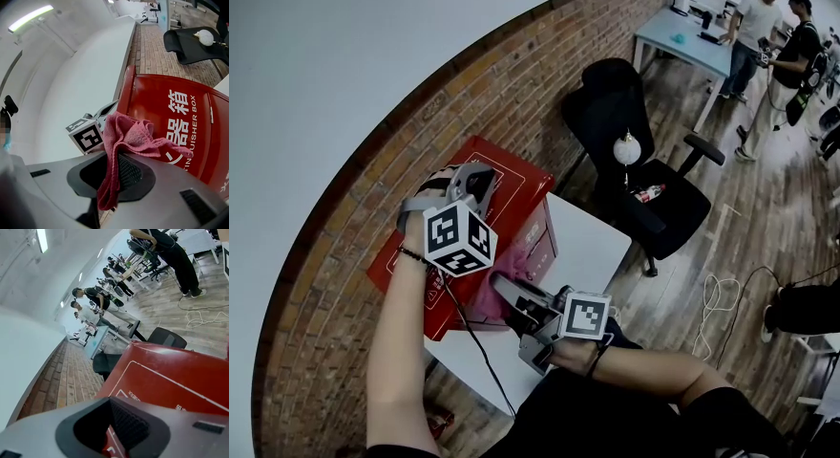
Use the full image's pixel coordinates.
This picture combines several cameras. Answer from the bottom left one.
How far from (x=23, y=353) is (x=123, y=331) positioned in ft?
8.647

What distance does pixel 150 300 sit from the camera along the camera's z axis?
7.762 feet

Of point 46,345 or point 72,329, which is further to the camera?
point 72,329

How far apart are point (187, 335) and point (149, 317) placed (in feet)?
3.383

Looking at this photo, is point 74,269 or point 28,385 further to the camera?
point 74,269

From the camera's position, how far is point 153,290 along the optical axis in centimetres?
246.3

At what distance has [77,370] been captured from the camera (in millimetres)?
990

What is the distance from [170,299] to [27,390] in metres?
2.449

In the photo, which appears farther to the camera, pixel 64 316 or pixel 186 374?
pixel 64 316

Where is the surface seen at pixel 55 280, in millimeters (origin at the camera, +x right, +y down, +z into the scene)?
(-1905, -2102, 2460)

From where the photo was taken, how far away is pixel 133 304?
2.976 metres

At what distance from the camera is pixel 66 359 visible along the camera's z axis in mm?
1148

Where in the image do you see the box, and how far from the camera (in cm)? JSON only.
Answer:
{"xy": [184, 378], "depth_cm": 7.3}

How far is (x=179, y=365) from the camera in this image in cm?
8.3

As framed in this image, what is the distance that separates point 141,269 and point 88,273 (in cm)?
211.7

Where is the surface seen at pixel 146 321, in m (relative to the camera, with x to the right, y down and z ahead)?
(0.749, -0.508, 2.102)

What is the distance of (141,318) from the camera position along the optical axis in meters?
2.303

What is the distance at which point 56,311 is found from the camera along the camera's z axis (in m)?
2.984
